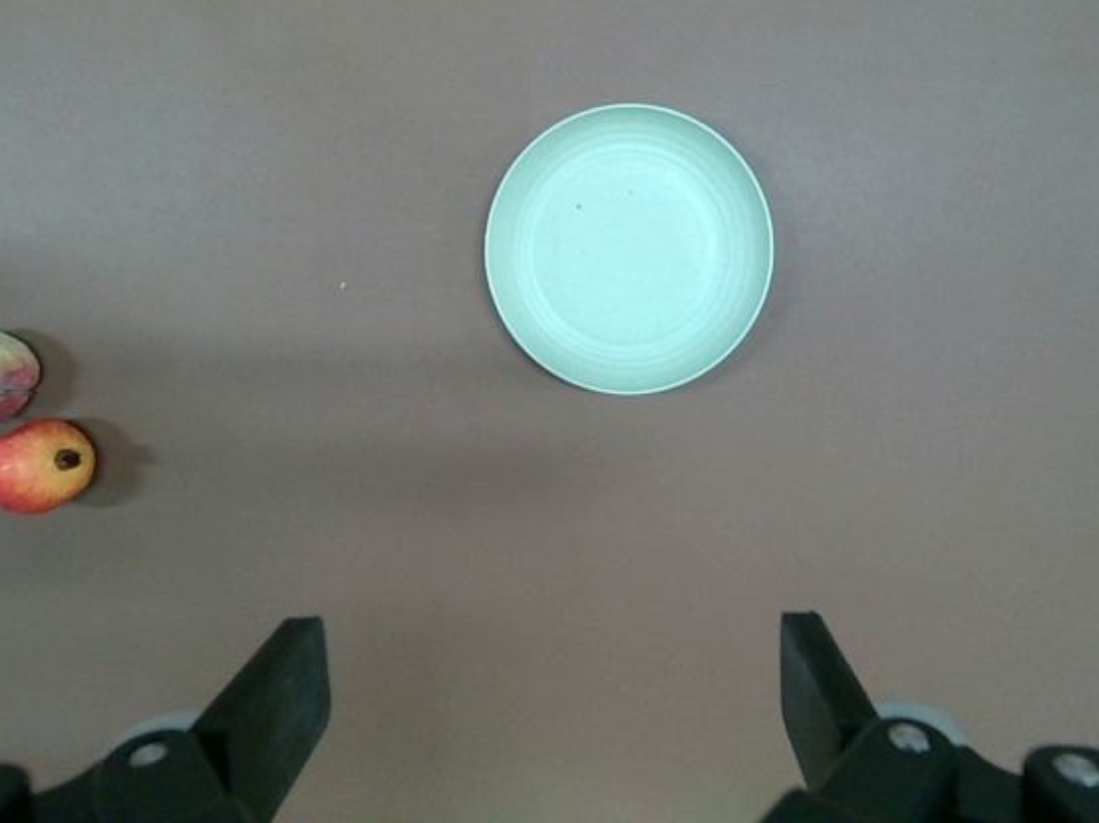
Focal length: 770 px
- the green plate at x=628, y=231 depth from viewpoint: 61.9 centimeters
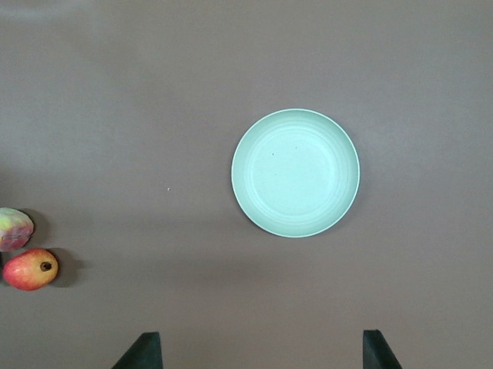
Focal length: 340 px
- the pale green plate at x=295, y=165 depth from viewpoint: 62.0 centimeters
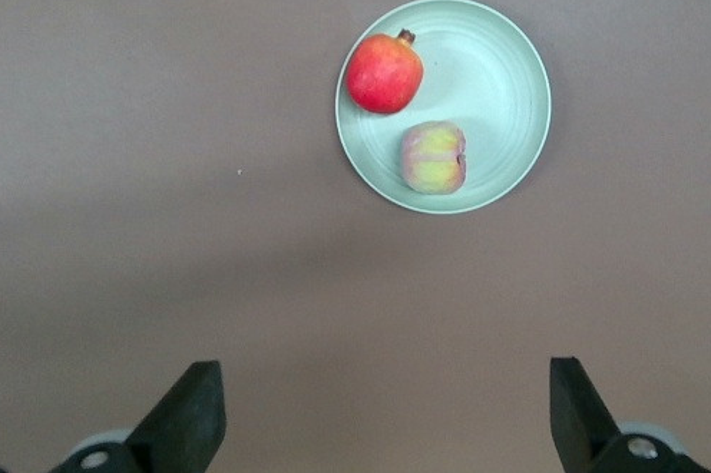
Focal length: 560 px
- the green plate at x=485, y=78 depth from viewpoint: 59.5 centimeters
